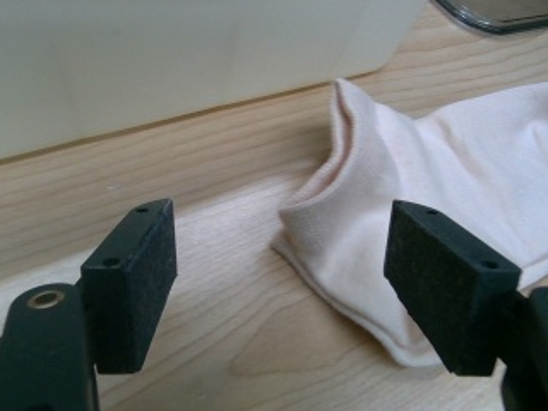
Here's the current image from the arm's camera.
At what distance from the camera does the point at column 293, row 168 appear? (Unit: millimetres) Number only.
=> 157
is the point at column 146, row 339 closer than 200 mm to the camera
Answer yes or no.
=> yes
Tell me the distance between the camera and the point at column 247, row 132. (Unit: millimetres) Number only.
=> 160
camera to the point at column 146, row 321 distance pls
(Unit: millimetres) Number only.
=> 73
